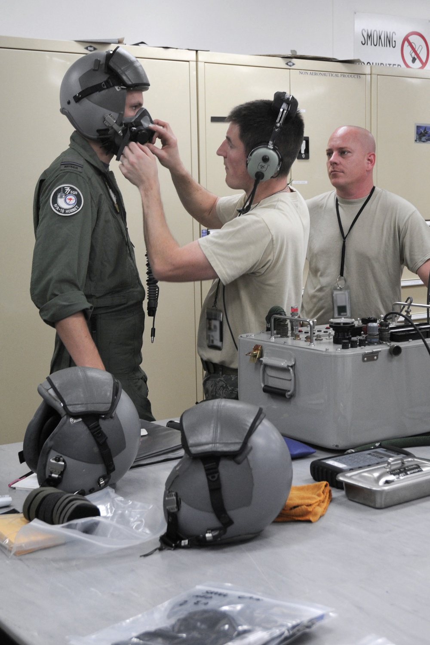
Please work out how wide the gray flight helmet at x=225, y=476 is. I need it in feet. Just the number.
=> 0.9
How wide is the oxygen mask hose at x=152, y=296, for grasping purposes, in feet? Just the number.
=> 0.1
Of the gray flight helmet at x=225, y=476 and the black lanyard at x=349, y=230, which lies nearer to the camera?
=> gray flight helmet
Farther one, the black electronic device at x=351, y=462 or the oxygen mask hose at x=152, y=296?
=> oxygen mask hose
